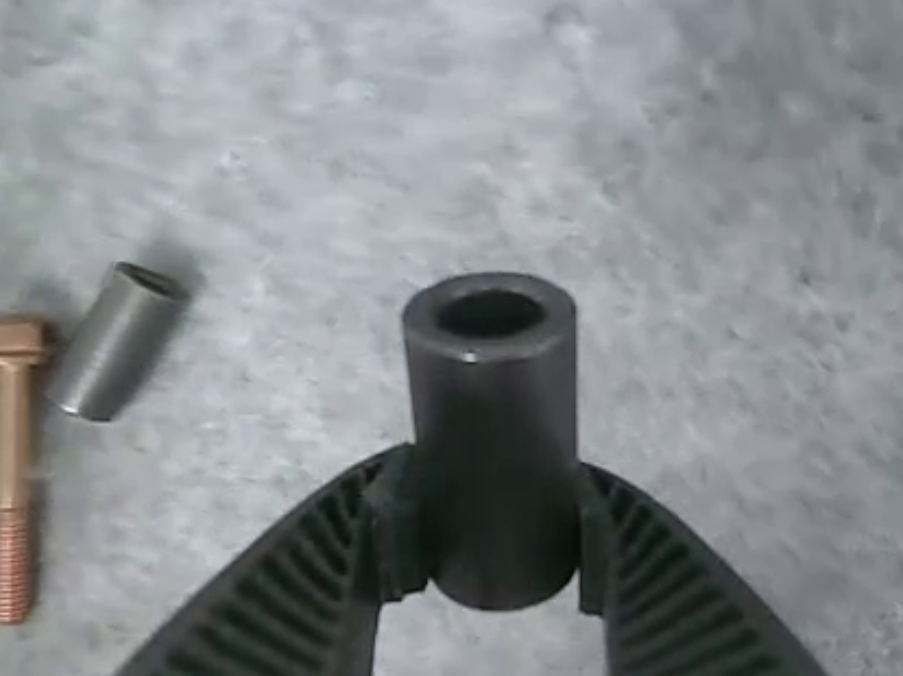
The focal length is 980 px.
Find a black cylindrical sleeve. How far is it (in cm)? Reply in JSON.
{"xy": [487, 419], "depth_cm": 10.8}
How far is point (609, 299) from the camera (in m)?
0.23
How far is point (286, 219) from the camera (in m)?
0.23
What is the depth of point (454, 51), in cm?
22.7
